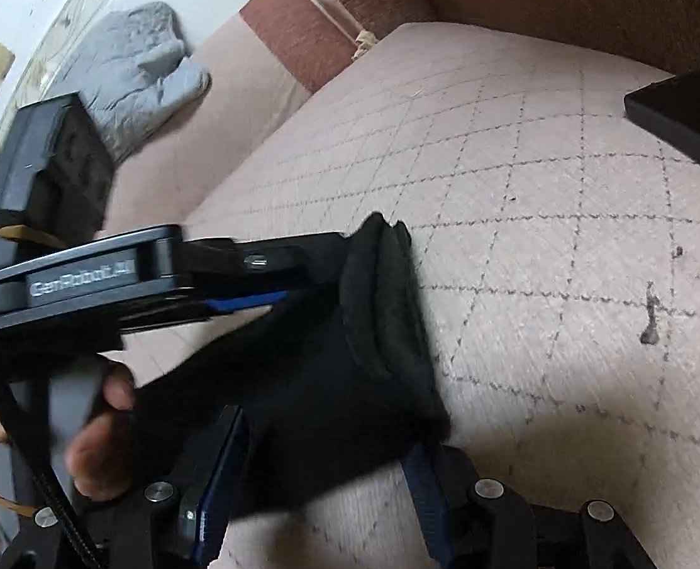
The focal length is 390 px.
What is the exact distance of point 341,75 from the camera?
1.665ft

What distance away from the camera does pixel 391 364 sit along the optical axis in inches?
5.63

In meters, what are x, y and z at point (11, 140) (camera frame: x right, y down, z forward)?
(-0.132, -0.063, 0.103)

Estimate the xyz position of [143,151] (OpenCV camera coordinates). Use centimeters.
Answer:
(-37.4, -25.7, 61.7)

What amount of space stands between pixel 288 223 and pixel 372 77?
0.229 meters

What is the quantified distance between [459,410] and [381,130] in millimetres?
231

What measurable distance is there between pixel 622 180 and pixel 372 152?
0.188m

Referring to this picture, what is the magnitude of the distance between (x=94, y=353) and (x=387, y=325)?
0.120 metres

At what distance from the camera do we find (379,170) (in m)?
0.249

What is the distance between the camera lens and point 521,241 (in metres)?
0.142

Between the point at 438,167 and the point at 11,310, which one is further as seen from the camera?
the point at 438,167

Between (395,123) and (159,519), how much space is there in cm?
28.6

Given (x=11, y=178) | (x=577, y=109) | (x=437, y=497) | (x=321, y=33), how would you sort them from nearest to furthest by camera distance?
1. (x=437, y=497)
2. (x=11, y=178)
3. (x=577, y=109)
4. (x=321, y=33)

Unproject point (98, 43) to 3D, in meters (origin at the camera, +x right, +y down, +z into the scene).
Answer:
(-0.498, -0.520, 0.563)

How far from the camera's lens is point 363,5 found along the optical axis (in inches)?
19.74

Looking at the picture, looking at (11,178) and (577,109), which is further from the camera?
(577,109)

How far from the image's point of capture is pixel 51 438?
0.114 metres

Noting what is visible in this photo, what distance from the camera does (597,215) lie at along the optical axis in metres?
0.120

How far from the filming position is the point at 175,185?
25.52 inches

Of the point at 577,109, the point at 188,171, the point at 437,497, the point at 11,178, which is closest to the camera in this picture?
the point at 437,497

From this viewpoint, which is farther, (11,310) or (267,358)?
(267,358)

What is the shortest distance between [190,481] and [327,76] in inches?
24.53

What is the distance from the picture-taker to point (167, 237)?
99mm
